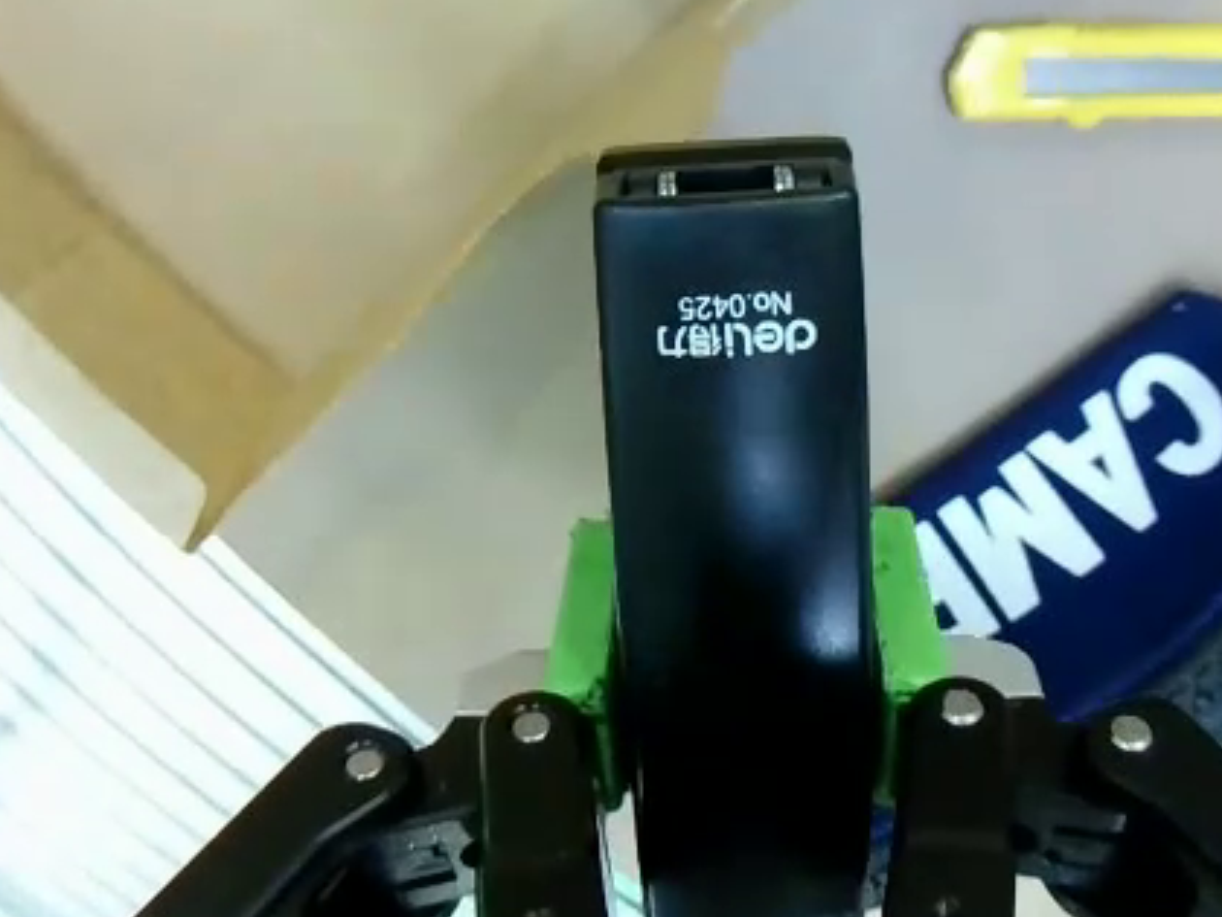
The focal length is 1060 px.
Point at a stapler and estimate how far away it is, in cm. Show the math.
Pixel: (734, 449)
Endpoints: (614, 556), (873, 546)
Apparent span = sqrt((873 - 614)**2 + (556 - 546)**2) = 259 px
Real span ~ 2.7 cm
Depth = focal length * real span / apparent span = 1060 * 2.7 / 259 = 11.1 cm
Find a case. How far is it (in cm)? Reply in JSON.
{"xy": [1150, 481], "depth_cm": 25.1}
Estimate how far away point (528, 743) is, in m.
0.100
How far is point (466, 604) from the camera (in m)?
0.283
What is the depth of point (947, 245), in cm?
26.4
